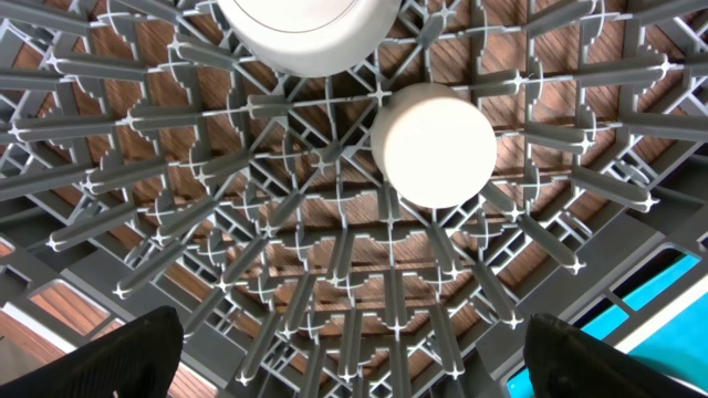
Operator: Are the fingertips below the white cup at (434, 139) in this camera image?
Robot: yep
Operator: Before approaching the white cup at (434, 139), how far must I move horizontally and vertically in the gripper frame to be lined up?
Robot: right: 4.0 cm and up: 2.1 cm
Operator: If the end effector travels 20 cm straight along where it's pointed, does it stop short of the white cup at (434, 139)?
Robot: nope
